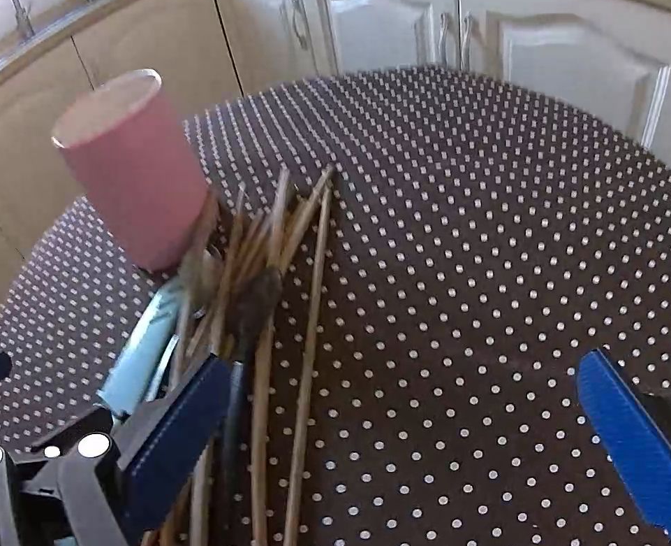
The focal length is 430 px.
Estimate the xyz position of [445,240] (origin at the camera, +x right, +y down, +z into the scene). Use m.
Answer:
(0.065, -0.019, 0.250)

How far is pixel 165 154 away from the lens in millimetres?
241

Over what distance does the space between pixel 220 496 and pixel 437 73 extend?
15.55 inches

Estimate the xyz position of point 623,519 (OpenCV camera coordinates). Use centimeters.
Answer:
(11.4, 10.9, 12.9)

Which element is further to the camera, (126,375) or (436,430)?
(126,375)

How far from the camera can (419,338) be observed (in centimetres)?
21.3

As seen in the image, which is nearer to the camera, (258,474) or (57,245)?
(258,474)

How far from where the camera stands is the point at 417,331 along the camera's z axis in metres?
0.217

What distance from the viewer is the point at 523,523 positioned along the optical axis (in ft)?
0.470

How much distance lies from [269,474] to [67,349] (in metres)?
0.173

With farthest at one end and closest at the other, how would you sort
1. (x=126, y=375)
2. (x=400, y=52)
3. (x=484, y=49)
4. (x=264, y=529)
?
(x=400, y=52)
(x=484, y=49)
(x=126, y=375)
(x=264, y=529)

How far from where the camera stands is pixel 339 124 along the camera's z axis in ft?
1.153

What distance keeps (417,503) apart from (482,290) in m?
0.118

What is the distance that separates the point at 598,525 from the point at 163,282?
11.05 inches

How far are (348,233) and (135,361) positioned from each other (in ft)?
0.503

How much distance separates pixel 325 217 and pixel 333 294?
58 millimetres

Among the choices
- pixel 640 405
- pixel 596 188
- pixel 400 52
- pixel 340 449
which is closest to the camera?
pixel 640 405

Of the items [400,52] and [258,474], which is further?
[400,52]

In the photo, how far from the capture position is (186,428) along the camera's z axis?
9.5cm

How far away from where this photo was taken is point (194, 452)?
96 mm

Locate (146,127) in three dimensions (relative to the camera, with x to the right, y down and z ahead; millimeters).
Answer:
(-112, -80, 222)

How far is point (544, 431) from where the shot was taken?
167 mm

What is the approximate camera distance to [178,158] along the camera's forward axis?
0.823 feet
